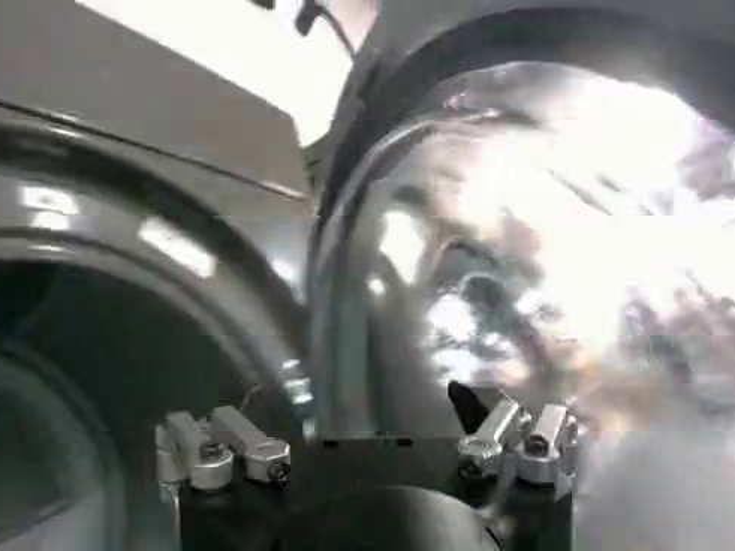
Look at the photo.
Tell me if the point at <211, 180> is beyond 100 cm from the camera. Answer in JSON.
Answer: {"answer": false}
Guess how far the point at <39, 169> is from the lens. In cm, please. Answer in JSON.
Answer: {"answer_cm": 35.6}
What's the distance to the point at <72, 50> from the camera position? In cm, please. Answer in JSON.
Answer: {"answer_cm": 42.0}
Looking at this photo, what's the depth of the point at <156, 105>? In cm, please. Answer in JSON.
Answer: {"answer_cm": 47.6}
